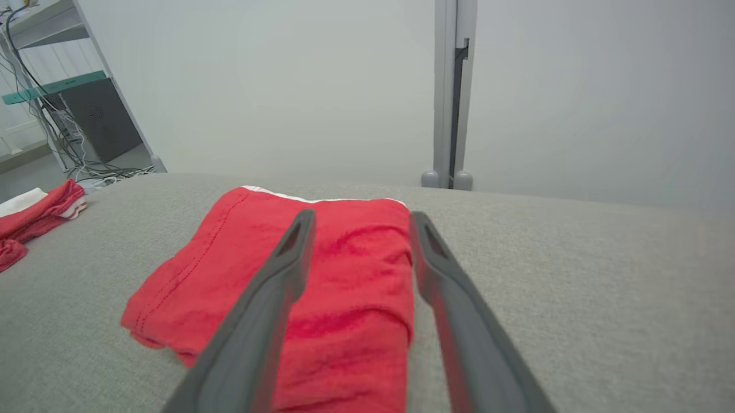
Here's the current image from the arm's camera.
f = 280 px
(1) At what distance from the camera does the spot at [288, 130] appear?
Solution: 71.5 cm or so.
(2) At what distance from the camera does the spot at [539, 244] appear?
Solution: 23.8 cm or so.
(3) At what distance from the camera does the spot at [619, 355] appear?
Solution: 15.3 cm or so.
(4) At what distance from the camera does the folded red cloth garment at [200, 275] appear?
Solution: 18.2 cm or so.
